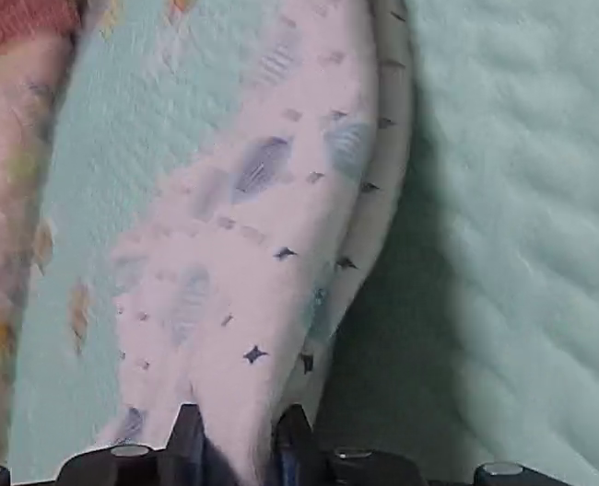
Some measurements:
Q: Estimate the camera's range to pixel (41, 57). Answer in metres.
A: It's 1.360 m away.
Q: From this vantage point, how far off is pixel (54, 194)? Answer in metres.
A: About 1.021 m.
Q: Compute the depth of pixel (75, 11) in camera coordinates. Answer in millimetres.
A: I'd say 1449 mm.
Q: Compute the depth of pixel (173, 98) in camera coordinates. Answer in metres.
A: About 0.508 m.
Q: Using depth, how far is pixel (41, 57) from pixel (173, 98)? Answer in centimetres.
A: Just about 100.6 cm.
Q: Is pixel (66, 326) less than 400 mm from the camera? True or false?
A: False
